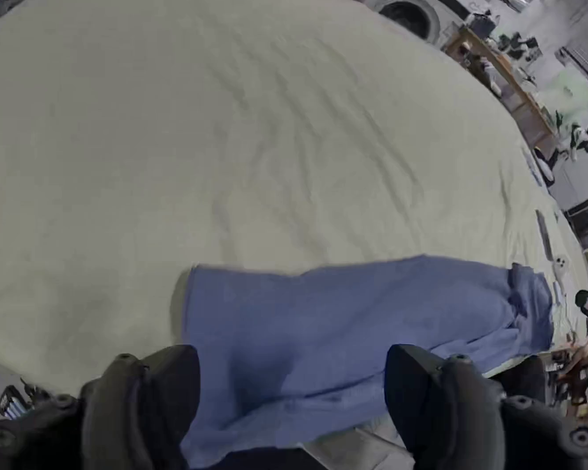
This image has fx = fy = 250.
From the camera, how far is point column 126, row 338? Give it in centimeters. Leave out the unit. 15.0
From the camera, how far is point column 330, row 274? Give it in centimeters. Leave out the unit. 22.6
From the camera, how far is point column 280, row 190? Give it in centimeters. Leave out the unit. 23.5
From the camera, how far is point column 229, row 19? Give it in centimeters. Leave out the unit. 30.6
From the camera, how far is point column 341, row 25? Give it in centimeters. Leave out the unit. 45.9
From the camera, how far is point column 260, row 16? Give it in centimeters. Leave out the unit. 34.1
